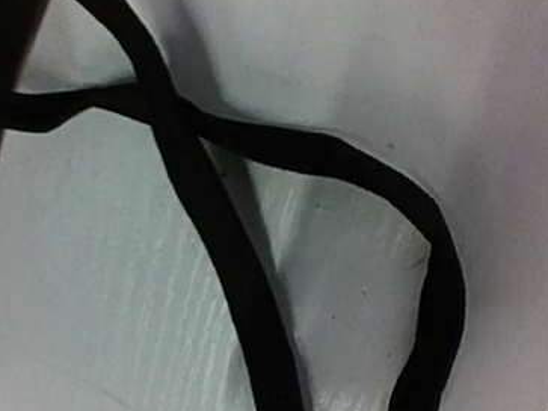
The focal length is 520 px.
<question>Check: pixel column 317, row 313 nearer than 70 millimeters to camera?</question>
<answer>no</answer>
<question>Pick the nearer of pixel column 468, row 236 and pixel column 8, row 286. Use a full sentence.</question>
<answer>Checking pixel column 468, row 236 against pixel column 8, row 286, the one with less depth is pixel column 468, row 236.</answer>
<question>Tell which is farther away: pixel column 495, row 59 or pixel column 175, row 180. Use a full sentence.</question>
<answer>For pixel column 495, row 59 versus pixel column 175, row 180, the deeper object is pixel column 175, row 180.</answer>
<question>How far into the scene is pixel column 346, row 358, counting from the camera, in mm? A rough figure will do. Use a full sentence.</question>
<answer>Along the camera's viewing axis, pixel column 346, row 358 is 106 millimeters out.</answer>
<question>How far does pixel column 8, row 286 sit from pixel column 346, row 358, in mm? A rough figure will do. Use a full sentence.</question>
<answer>The vector from pixel column 346, row 358 to pixel column 8, row 286 has a length of 102 millimeters.</answer>
